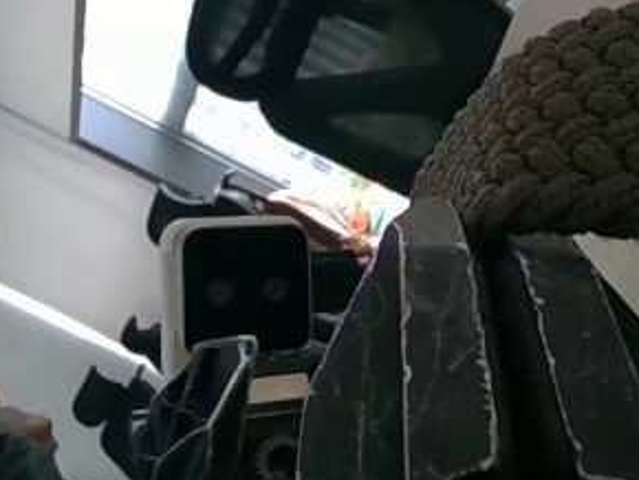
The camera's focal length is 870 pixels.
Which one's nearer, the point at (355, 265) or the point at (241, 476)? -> point at (241, 476)
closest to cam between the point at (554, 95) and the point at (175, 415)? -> point at (554, 95)
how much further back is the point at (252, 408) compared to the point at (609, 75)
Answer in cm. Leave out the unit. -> 14.6
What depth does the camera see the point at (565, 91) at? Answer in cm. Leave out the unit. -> 8.6
